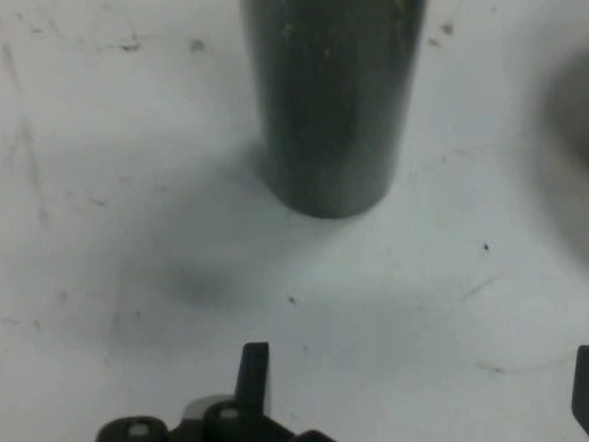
1. How far is the spot at pixel <338, 136> from me, looking through this camera (mm)? Number only.
258
2. Of the spot at pixel <291, 410> and the spot at pixel <5, 130>, which lies nearer to the camera?
spot at pixel <291, 410>
3. How far from the camera would you say the spot at pixel <441, 222> is (mm)? Number only.
318
4. Need depth of the spot at pixel <266, 319> from the camera. Use mm. Number only.
301
5. Let me know whether the spot at pixel <10, 176> is farther from the camera than 800 mm. Reply YES or NO.
NO
6. Estimate how far from the lens the spot at pixel <284, 220> is. Use mm. Number only.
322
